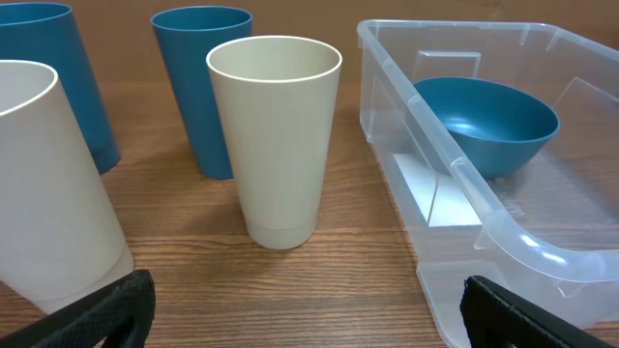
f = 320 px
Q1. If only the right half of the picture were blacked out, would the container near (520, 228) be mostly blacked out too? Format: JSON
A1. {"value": "yes"}

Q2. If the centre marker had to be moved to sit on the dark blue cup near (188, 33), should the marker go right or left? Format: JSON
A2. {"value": "left"}

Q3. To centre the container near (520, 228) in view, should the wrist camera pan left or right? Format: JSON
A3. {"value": "right"}

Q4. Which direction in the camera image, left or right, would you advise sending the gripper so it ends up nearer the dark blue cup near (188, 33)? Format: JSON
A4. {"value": "left"}

